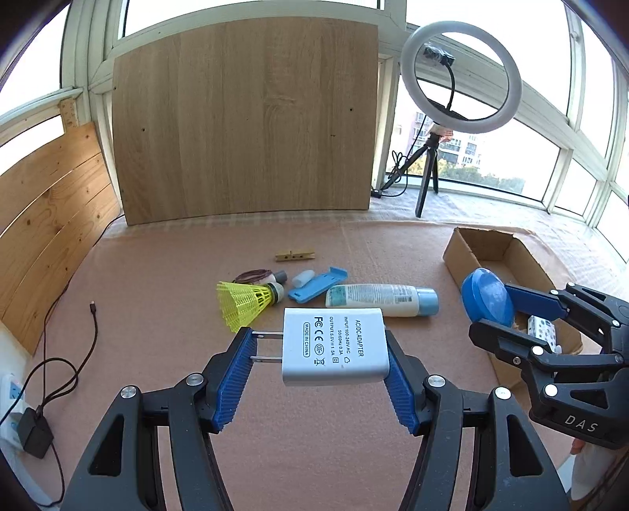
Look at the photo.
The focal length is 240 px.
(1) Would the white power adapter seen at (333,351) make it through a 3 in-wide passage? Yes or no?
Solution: Yes.
